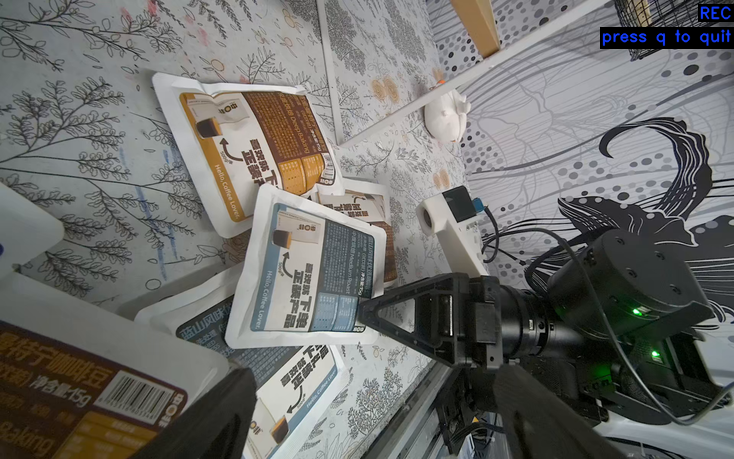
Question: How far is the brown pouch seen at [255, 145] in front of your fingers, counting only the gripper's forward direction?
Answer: ~12.1 centimeters.

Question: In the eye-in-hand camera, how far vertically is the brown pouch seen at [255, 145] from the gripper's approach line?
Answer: Up 5.6 centimeters.

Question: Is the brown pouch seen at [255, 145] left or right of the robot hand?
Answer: Left.

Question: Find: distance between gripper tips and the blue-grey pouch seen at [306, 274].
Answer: ~10.5 centimeters.

